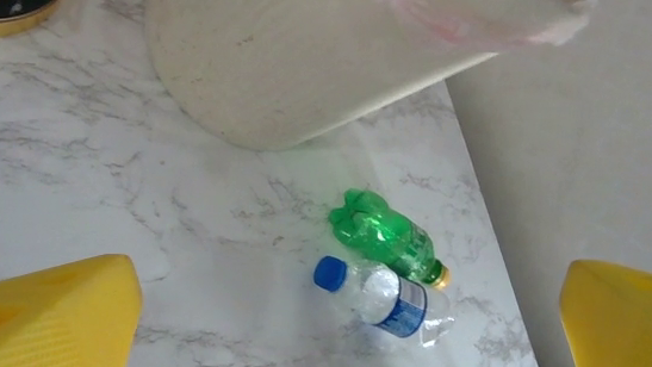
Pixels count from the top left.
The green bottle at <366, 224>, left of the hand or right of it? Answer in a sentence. Horizontally, the green bottle at <366, 224> is offset from the gripper to the right.
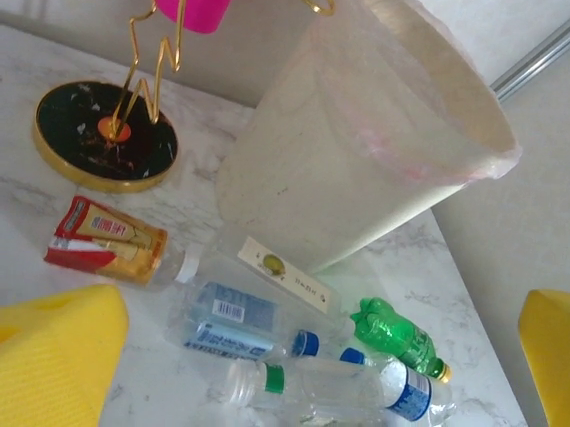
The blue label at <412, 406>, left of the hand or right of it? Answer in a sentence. Horizontally, the blue label at <412, 406> is offset from the gripper to the right.
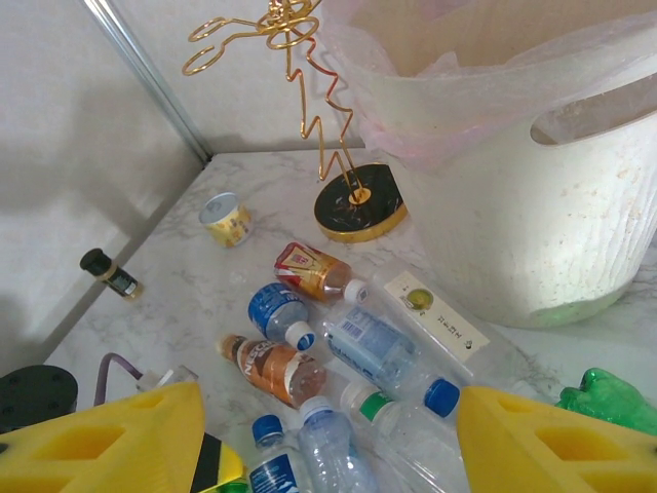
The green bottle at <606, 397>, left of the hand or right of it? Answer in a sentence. Horizontally, the green bottle at <606, 397> is offset from the gripper to the right.
